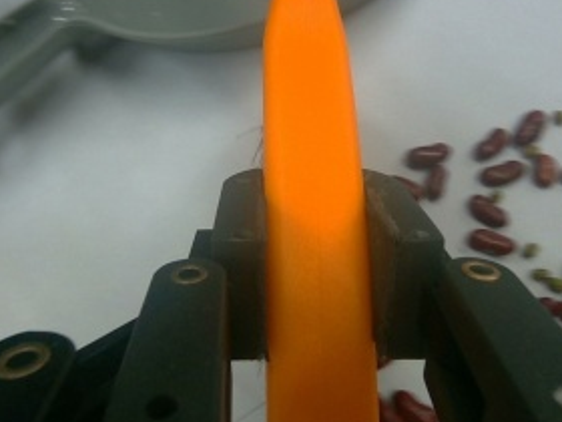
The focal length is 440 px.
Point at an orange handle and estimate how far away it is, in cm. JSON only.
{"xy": [322, 376], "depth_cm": 8.2}
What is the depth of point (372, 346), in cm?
8.5
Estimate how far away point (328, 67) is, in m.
0.091
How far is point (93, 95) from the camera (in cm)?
20.7
